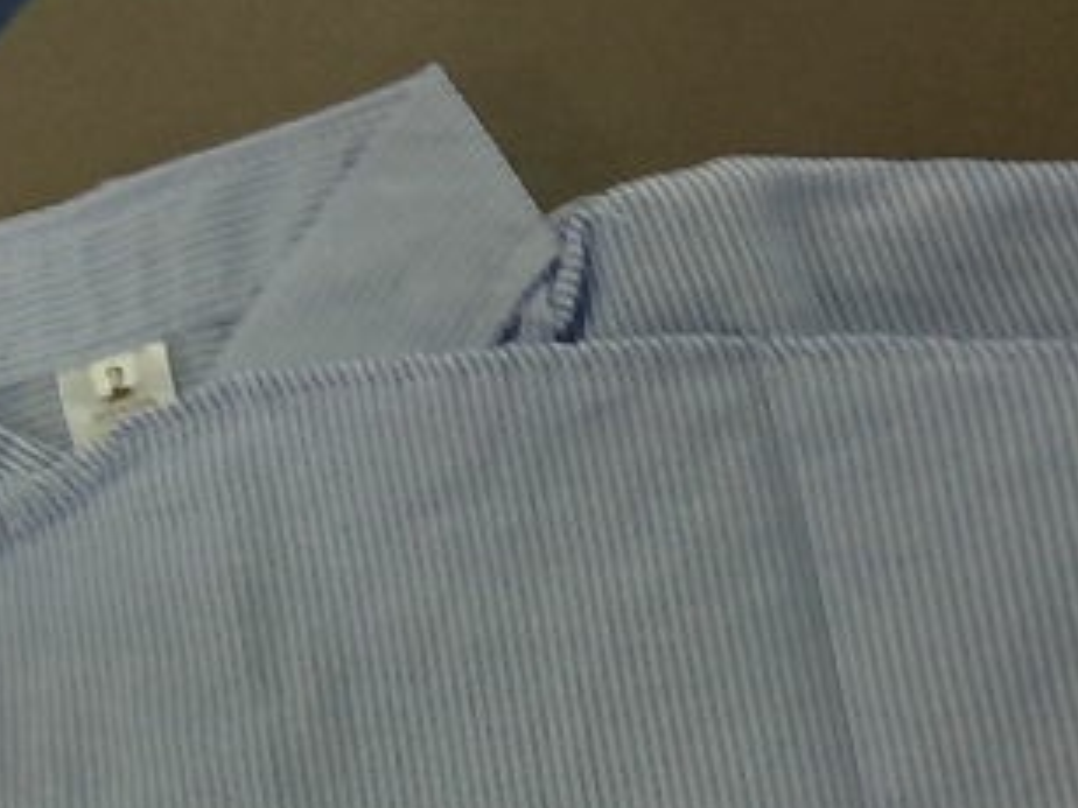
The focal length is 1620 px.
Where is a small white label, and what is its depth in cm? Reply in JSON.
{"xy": [134, 383], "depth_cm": 33.5}
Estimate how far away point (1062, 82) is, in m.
0.311
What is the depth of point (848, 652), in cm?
30.0
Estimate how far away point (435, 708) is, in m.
0.315
